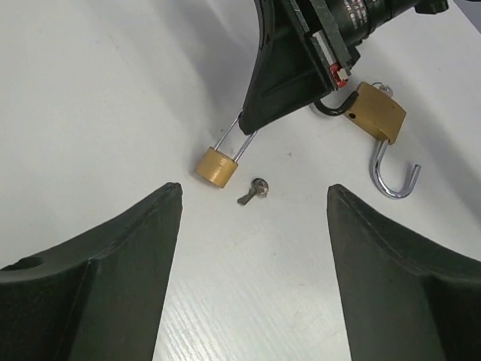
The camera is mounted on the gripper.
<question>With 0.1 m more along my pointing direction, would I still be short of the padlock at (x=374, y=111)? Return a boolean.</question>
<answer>true</answer>
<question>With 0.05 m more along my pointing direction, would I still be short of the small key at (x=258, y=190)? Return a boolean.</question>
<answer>true</answer>
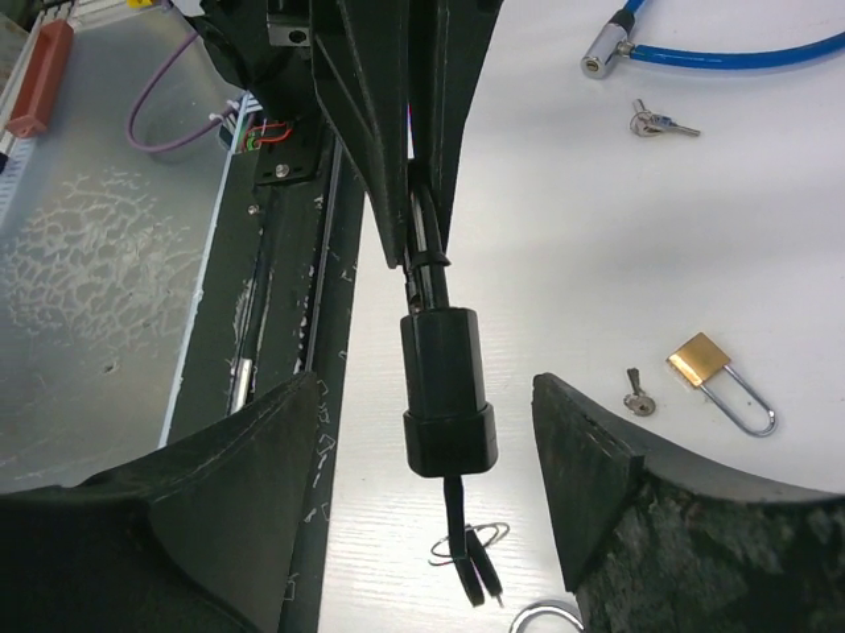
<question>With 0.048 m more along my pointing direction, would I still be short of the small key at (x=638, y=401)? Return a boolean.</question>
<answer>true</answer>
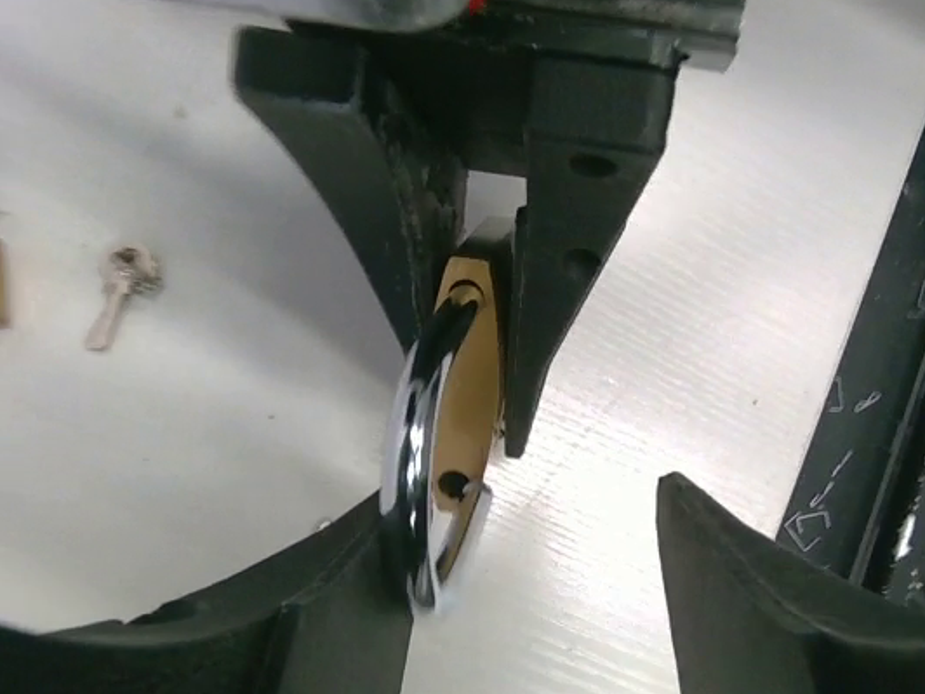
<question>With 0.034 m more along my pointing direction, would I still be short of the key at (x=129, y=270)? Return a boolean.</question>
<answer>true</answer>
